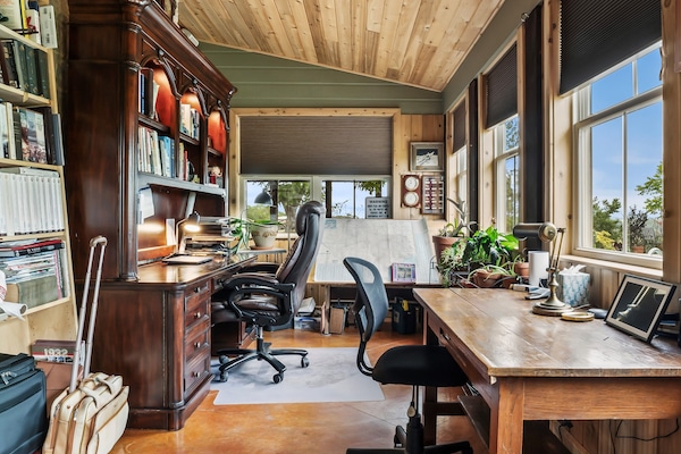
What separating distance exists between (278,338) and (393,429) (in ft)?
6.73

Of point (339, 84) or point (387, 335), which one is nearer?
point (387, 335)

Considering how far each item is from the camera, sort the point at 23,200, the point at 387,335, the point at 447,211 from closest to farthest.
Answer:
the point at 23,200
the point at 387,335
the point at 447,211

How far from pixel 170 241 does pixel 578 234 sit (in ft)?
10.0

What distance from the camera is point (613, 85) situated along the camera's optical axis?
2177 mm

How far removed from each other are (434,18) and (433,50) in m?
0.67

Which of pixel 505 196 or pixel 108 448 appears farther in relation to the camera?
pixel 505 196

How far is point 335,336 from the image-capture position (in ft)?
14.2

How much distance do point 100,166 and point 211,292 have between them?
3.56ft

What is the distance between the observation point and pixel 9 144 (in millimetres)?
1931

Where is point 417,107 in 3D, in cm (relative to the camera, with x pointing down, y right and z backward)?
(-146, 94, -534)

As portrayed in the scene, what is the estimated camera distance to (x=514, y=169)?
345 cm

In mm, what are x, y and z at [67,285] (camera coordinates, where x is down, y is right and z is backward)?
(302, -1411, -2271)

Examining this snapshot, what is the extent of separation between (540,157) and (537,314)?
1.28 metres

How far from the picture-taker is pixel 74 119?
242cm

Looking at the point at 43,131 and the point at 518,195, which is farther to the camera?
the point at 518,195

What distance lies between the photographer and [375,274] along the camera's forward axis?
2.07 metres

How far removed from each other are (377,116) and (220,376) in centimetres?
355

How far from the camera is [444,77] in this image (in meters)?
4.89

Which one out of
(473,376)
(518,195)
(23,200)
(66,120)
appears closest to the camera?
(473,376)

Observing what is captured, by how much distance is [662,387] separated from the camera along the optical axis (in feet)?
3.75

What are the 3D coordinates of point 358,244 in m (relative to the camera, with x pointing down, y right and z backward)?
(0.20, 0.20, -4.92)

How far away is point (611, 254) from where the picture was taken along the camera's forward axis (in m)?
2.13
